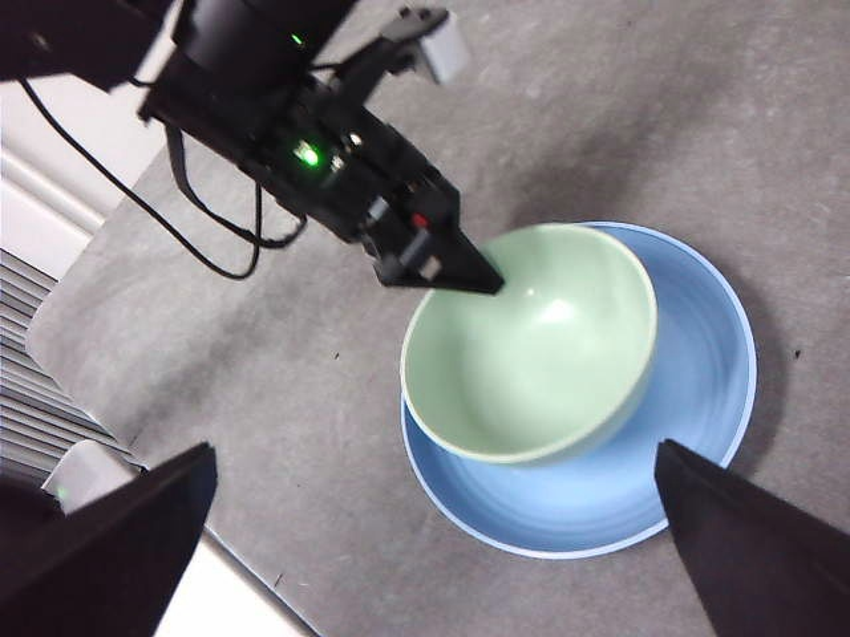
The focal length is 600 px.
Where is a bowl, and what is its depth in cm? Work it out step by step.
Position in the image: (529, 372)
Opposite edges: (404, 343), (654, 343)
Size in the image = 654 - 404 = 250 px
True size ≈ 13.2 cm
Depth = focal length · true size / size in the image = 600 · 13.2 / 250 = 31.7 cm
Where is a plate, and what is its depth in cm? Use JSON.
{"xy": [589, 504], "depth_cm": 30.9}
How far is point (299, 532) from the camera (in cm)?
39.2
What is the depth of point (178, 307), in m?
0.587
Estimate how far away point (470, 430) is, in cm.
32.7
